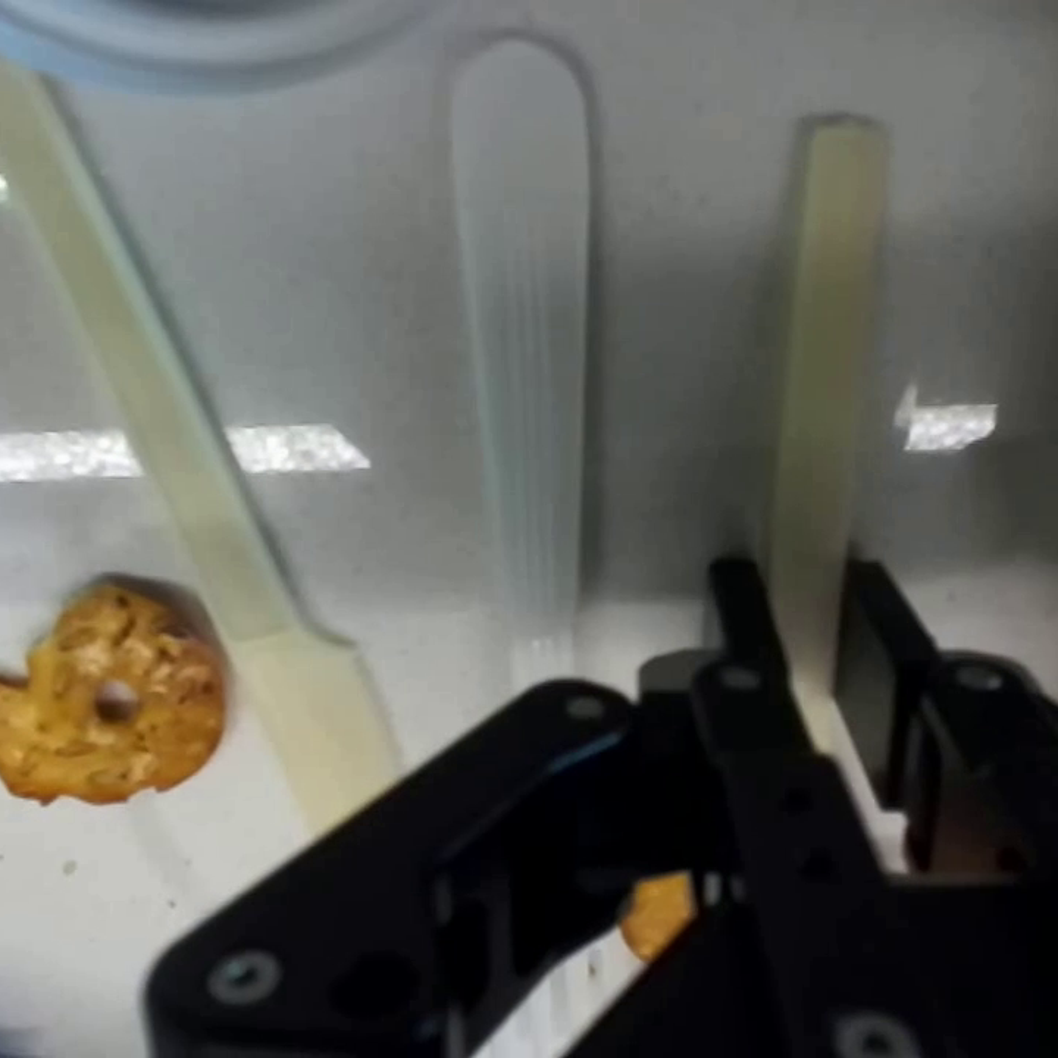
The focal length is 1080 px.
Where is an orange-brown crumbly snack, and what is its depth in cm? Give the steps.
Location: (85, 751)
Edges: (44, 640), (157, 790)
Span in the image = sqrt((157 - 44)^2 + (790 - 640)^2) = 188 px
Real span: about 2.9 cm
Depth = focal length * real span / span in the image = 1080 * 2.9 / 188 = 16.7 cm
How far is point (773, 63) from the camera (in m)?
0.14
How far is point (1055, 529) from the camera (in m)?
0.17
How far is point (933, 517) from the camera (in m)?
0.17
